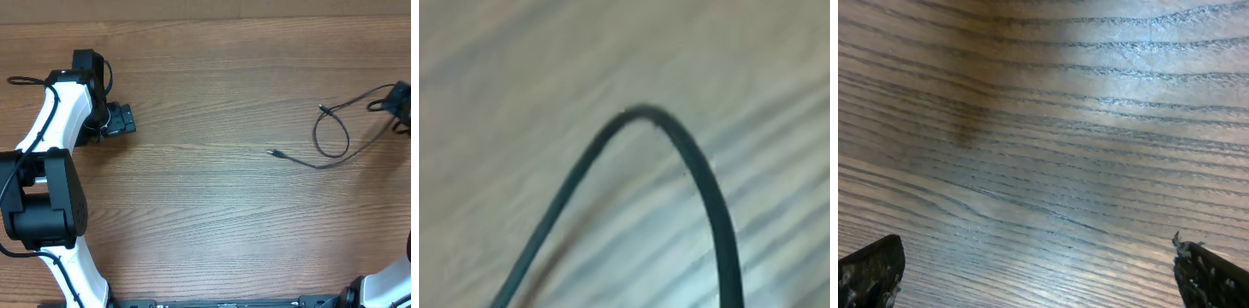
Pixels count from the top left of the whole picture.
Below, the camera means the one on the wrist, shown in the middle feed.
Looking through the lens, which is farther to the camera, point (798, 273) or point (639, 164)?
point (639, 164)

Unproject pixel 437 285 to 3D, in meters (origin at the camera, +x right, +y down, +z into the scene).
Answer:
(-0.061, 0.044, 0.220)

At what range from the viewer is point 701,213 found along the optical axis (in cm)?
20.1

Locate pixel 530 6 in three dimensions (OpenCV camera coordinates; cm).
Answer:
(-3.3, -5.5, 23.7)

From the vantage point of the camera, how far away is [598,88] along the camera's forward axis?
222 millimetres

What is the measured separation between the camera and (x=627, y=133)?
0.705 ft

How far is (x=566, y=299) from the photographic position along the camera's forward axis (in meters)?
0.21

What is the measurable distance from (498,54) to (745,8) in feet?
0.30

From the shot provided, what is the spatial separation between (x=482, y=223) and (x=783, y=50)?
11.8 centimetres

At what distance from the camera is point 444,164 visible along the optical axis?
230 millimetres

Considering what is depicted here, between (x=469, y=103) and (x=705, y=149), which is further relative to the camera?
(x=469, y=103)

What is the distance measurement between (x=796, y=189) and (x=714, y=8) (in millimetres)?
71

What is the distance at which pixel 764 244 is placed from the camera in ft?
0.63

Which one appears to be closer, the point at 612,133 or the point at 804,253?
the point at 804,253

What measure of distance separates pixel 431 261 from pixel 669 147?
8.9 cm

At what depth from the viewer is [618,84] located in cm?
22.0

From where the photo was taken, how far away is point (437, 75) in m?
0.24
